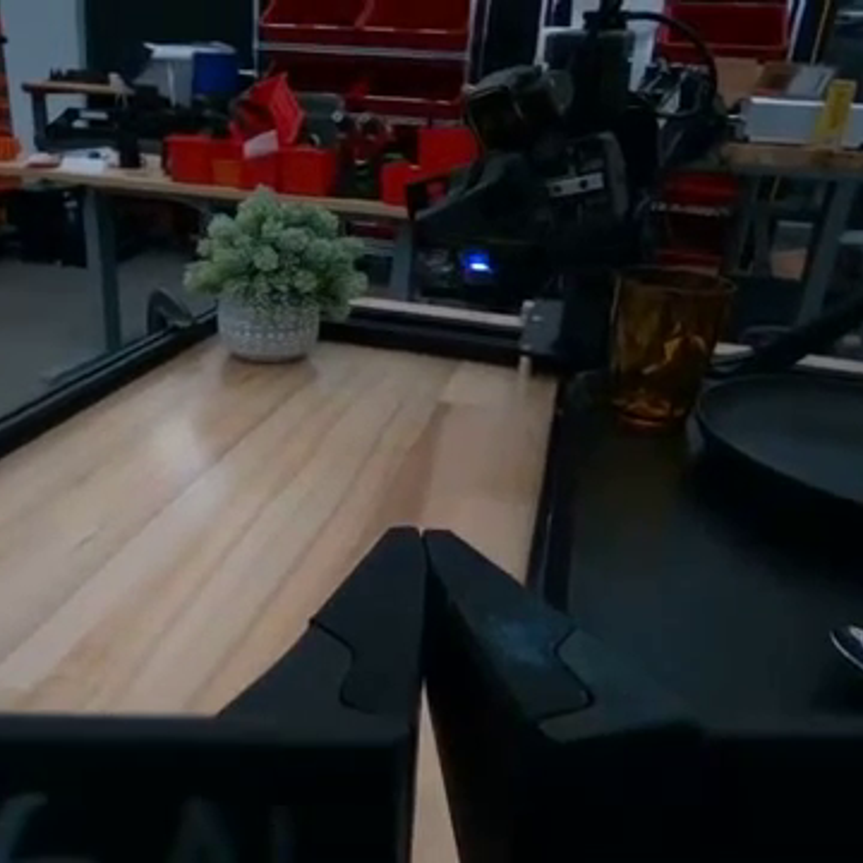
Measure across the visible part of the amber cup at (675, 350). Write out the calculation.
Physical size ≈ 7.2 cm
Opposite edges: (615, 342), (710, 356)
Size in pixels = √((710 - 615)² + (356 - 342)²) = 96 px
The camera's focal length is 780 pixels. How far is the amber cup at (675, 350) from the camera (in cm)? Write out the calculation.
Distance from the camera = focal length · physical size / size in pixels = 780 · 7.2 / 96 = 58.5 cm
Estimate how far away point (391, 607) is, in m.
0.079
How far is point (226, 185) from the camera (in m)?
2.983
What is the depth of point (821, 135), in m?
2.362
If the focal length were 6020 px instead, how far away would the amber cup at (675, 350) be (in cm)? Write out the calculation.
Distance from the camera = focal length · physical size / size in pixels = 6020 · 7.2 / 96 = 451.5 cm
